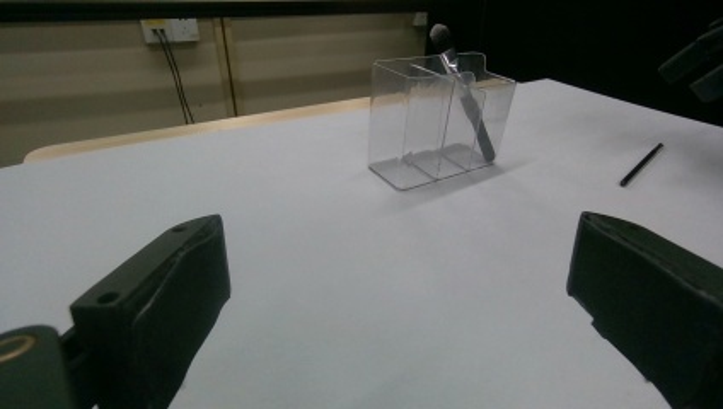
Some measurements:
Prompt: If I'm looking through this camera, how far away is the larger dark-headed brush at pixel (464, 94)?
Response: Around 30.9 centimetres.

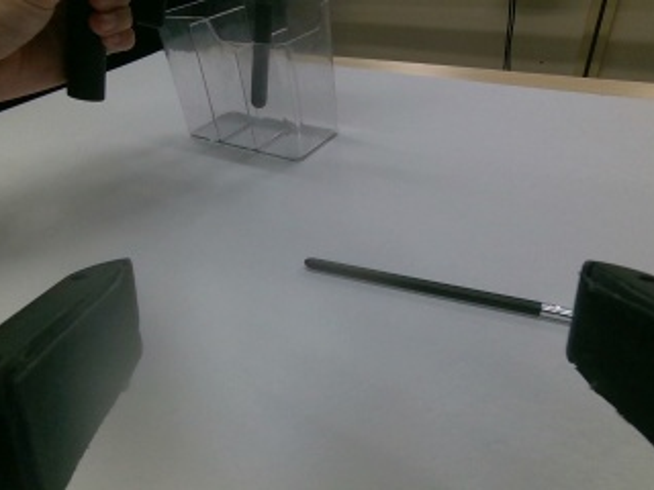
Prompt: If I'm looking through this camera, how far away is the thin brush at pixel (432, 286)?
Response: Around 21.7 centimetres.

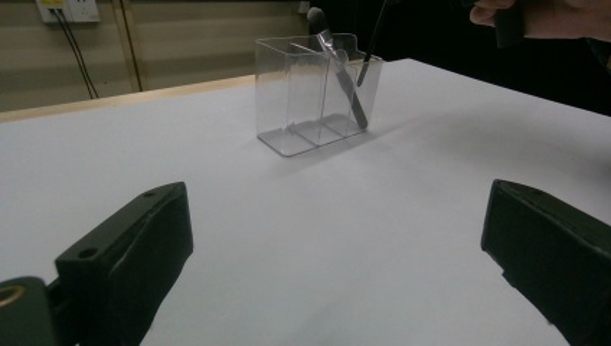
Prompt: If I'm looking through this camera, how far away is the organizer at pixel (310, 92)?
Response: Around 28.7 centimetres.

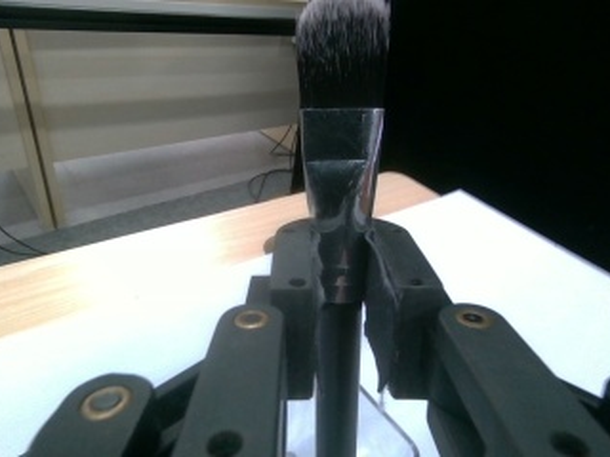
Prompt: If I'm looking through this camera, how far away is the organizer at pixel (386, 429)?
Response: Around 15.0 centimetres.

